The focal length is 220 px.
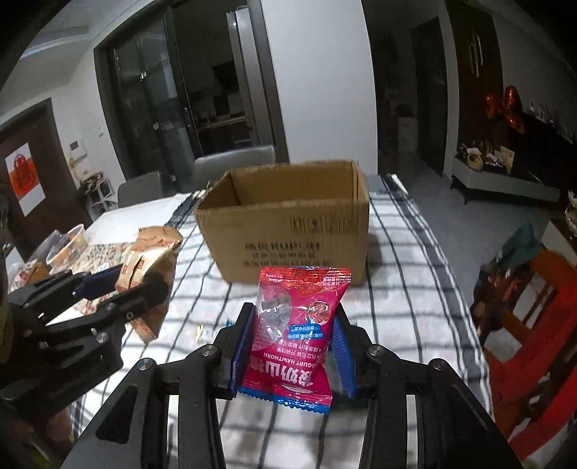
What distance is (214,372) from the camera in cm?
6.6

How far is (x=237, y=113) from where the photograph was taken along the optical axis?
318.5 cm

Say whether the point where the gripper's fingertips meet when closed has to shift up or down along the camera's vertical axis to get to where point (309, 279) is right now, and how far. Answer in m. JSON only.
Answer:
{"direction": "up", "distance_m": 0.020}

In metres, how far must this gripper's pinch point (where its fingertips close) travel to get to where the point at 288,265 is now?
0.190

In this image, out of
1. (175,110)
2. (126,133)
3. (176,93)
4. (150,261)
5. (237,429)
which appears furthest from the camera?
(126,133)

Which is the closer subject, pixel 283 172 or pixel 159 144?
pixel 283 172

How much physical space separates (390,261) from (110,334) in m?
0.387

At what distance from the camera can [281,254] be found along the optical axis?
0.306 m

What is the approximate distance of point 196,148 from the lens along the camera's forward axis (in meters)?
1.502

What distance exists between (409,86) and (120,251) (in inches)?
148.55

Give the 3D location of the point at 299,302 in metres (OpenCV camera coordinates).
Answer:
(0.004, 0.028, 0.112)

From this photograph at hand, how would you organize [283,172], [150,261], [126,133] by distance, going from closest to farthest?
[150,261], [283,172], [126,133]

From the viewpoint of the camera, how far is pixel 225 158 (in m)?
0.762

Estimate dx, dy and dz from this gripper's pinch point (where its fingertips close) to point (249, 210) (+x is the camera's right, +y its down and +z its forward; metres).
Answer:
(-0.053, -0.083, 0.134)

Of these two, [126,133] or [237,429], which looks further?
[126,133]

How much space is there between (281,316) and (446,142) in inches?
111.86

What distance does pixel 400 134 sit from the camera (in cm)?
275.0

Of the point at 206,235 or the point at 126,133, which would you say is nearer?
the point at 206,235

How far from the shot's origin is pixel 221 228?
0.289 meters

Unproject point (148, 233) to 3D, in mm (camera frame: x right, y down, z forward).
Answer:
(-112, -12, 148)

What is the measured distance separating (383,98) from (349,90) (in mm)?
2321

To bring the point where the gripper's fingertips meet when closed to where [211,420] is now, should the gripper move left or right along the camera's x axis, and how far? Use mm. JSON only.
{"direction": "left", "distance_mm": 23}

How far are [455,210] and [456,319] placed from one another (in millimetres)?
1963

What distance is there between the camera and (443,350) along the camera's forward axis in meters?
0.219

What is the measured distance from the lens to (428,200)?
183.8 centimetres

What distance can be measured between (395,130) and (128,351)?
3.669 m

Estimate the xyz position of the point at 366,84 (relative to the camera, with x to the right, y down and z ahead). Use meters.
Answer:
(0.444, -0.973, 1.005)
